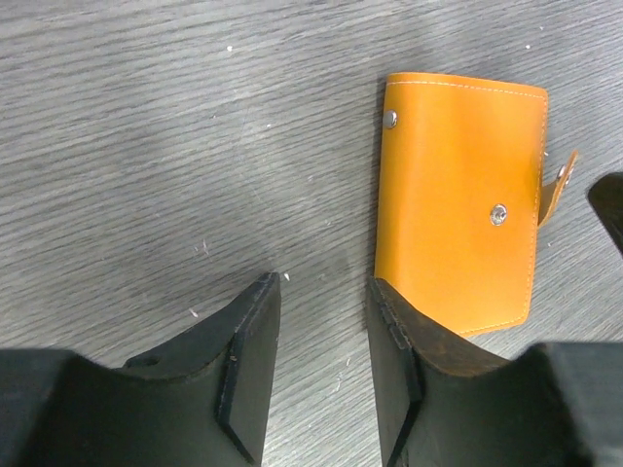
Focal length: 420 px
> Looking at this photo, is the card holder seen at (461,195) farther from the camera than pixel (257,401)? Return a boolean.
true
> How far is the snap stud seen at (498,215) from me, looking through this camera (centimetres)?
17.0 centimetres
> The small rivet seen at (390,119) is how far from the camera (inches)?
5.9 inches
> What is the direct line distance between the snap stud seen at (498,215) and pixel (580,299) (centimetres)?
12.4 centimetres
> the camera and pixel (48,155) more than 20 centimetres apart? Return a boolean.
false
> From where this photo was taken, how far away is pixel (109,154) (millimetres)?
121 millimetres
